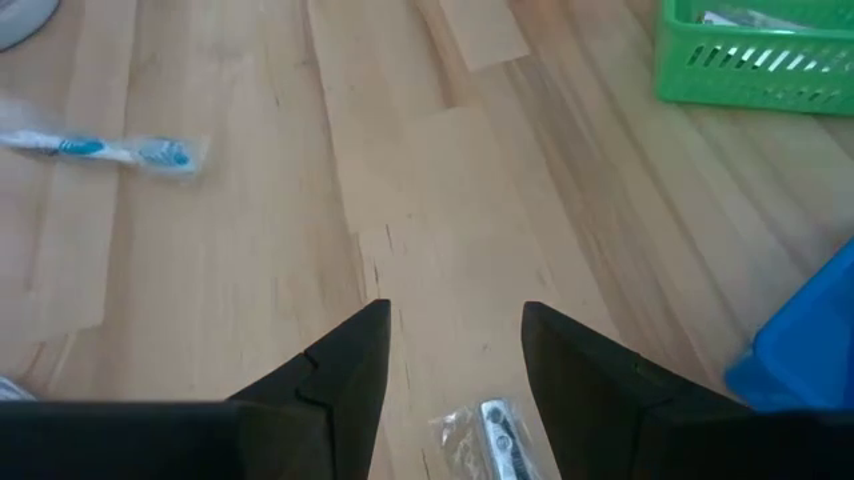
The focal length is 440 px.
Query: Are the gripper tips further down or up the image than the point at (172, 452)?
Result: up
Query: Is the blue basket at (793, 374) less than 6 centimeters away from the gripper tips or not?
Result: no
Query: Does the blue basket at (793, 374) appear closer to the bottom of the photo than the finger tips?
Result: yes
